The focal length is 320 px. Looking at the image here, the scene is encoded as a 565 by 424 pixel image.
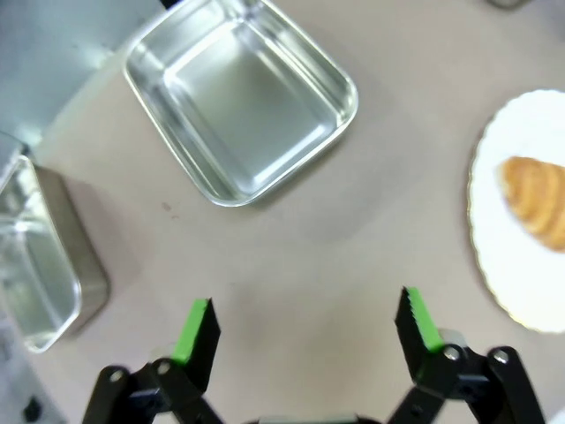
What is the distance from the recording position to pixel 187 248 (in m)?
0.270

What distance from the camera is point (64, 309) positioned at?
11.42 inches

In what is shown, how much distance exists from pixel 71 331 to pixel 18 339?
6.34 inches

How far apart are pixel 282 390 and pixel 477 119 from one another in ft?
0.949

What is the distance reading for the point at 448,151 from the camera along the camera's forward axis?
9.33 inches

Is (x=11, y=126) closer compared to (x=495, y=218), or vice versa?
(x=495, y=218)

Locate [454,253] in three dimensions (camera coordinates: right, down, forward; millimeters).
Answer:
(139, 29, 232)

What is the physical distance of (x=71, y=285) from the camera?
0.948ft

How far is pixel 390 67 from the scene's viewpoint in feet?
0.816

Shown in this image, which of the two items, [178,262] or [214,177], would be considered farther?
[178,262]

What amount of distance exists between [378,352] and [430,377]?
0.175 meters

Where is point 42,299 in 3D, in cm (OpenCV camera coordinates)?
(-28.0, 9.7, 29.1)

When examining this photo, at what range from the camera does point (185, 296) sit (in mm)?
268

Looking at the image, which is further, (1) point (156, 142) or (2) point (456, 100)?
(1) point (156, 142)

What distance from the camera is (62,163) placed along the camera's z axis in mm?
302

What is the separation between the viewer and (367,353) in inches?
9.45

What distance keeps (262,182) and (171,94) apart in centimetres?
12.4
